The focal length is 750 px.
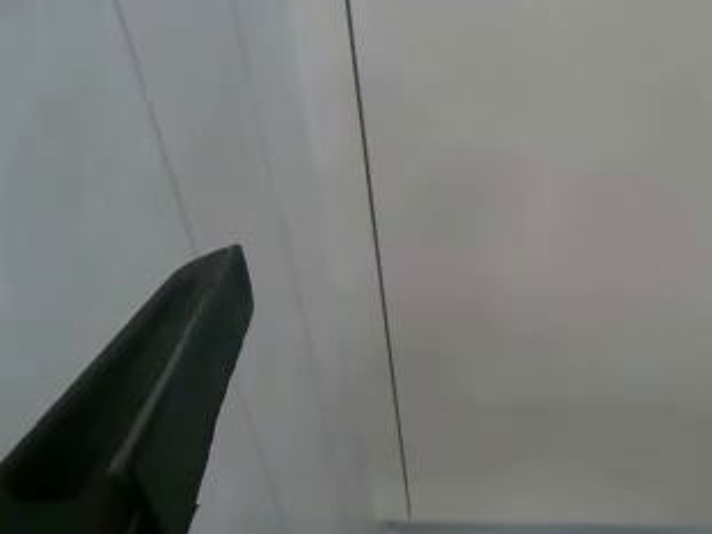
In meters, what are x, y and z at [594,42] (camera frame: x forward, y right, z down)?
(0.404, 0.132, -0.125)

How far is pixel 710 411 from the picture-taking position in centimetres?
57.0

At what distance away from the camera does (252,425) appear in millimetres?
418

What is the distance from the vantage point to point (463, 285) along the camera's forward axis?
52.2cm

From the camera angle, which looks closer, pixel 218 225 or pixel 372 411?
pixel 218 225

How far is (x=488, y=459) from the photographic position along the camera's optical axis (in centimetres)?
67.3

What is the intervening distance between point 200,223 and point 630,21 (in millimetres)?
251

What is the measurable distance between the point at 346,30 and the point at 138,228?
0.673 ft

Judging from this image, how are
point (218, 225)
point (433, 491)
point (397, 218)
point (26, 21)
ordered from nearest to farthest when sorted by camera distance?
1. point (26, 21)
2. point (218, 225)
3. point (397, 218)
4. point (433, 491)

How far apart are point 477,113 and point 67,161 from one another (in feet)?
0.851

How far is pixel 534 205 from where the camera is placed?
0.472 m

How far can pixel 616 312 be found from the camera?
513 millimetres

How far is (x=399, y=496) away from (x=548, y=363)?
271 mm

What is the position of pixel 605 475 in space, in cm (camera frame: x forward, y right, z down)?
(67.3, 23.7, 19.9)

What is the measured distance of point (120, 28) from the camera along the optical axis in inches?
10.64

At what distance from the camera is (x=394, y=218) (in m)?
0.501

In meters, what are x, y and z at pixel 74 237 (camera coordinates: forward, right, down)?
(0.248, -0.086, -0.009)

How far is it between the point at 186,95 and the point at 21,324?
5.16 inches

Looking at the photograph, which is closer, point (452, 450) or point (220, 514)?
point (220, 514)

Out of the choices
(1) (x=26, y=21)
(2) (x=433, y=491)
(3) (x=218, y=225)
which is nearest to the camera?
(1) (x=26, y=21)

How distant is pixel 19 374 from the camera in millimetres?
223

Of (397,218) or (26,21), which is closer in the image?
(26,21)

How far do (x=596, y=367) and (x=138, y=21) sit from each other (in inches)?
16.18
